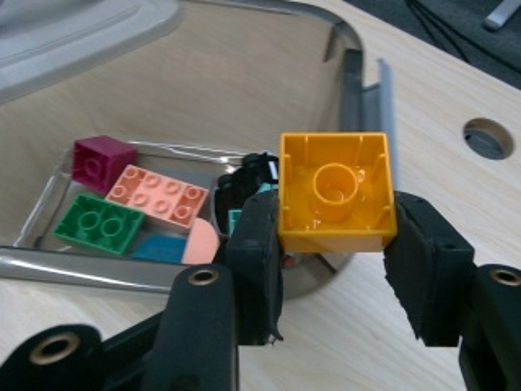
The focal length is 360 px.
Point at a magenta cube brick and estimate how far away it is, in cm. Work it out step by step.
Position in the image: (105, 155)
Opposite edges: (88, 186), (112, 139)
Apparent size = √((112 − 88)² + (186 − 139)²) = 53 px
Actual size ≈ 3.8 cm
Depth = focal length × actual size ÷ apparent size = 360 × 3.8 ÷ 53 = 25.8 cm
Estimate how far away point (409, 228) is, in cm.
8.3
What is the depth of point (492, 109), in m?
0.353
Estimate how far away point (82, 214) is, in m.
0.241
